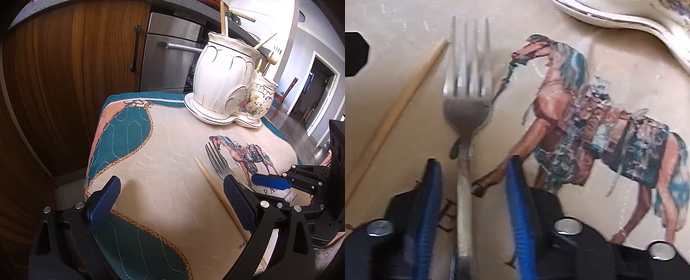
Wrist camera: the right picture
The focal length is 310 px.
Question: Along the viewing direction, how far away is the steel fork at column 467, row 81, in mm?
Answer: The steel fork at column 467, row 81 sits 148mm from the camera.

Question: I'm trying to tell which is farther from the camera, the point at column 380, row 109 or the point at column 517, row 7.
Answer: When the point at column 380, row 109 and the point at column 517, row 7 are compared by camera distance, the farther is the point at column 517, row 7.

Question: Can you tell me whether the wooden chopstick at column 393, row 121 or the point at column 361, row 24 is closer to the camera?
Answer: Between the point at column 361, row 24 and the wooden chopstick at column 393, row 121, the nearer to the camera turns out to be the wooden chopstick at column 393, row 121.

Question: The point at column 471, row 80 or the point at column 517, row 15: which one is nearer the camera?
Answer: Between the point at column 471, row 80 and the point at column 517, row 15, the lens is nearest to the point at column 471, row 80.

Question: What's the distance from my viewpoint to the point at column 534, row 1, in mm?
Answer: The photo places the point at column 534, row 1 at a depth of 199mm.

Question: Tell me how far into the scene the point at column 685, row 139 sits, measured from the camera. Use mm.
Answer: The point at column 685, row 139 lies at roughly 152mm from the camera.

